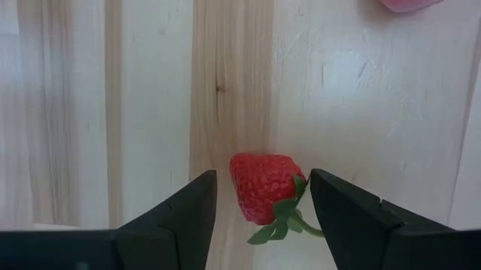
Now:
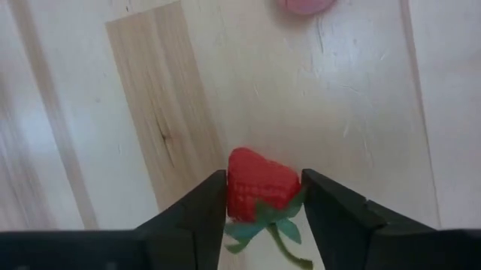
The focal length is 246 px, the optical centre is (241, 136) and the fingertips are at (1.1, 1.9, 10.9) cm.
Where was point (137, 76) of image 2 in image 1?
[211, 21]
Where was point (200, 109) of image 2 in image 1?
[262, 72]
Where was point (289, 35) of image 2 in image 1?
[368, 28]
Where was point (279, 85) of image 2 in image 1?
[345, 73]
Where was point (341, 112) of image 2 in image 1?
[392, 114]
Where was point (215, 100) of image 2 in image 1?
[280, 68]
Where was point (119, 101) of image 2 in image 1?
[183, 41]
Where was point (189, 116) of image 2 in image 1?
[249, 77]
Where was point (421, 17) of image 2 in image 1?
out of view
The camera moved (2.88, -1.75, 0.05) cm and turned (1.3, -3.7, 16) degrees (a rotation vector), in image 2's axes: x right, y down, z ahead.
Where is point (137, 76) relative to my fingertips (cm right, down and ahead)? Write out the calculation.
Match in image 1: (211, 21)
Lens distortion: small
Corrected for the turn = (211, 21) rotated by (-1.3, 3.7, -16) degrees = (198, 39)
Parallax in x = 198 - 137 = 61 px
Pixels from centre = 198 - 241 = -43 px
Depth = (focal length * move right - pixels from centre * move ahead) / parallax = (246 * 2.88 - (-43) * 0.05) / 61 = (708.48 - (-2.15)) / 61 = 710.63 / 61 = 11.6 cm
Right of the camera = (x - centre x) * depth / focal length = (137 - 241) * 11.6 / 246 = -4.9 cm
Down from the camera = (y - centre y) * depth / focal length = (76 - 136) * 11.6 / 246 = -2.8 cm
From the fingertips = (right, down, depth) - fingertips = (-4.9, -2.8, 11.6) - (1.1, 1.9, 10.9) = (-6.0, -4.7, 0.7) cm
Between the fingers? no
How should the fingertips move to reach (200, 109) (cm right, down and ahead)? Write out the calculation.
Match in image 1: (262, 72)
Lens distortion: small
Corrected for the turn = (262, 72) rotated by (-1.3, 3.7, -16) degrees = (260, 72)
Parallax in x = 260 - 200 = 60 px
Pixels from centre = 260 - 241 = 19 px
Depth = (focal length * move right - pixels from centre * move ahead) / parallax = (246 * 2.88 - 19 * 0.05) / 60 = (708.48 - 0.95) / 60 = 707.53 / 60 = 11.8 cm
Right of the camera = (x - centre x) * depth / focal length = (200 - 241) * 11.8 / 246 = -2.0 cm
Down from the camera = (y - centre y) * depth / focal length = (109 - 136) * 11.8 / 246 = -1.3 cm
From the fingertips = (right, down, depth) - fingertips = (-2.0, -1.3, 11.8) - (1.1, 1.9, 10.9) = (-3.1, -3.2, 0.9) cm
Between the fingers? no
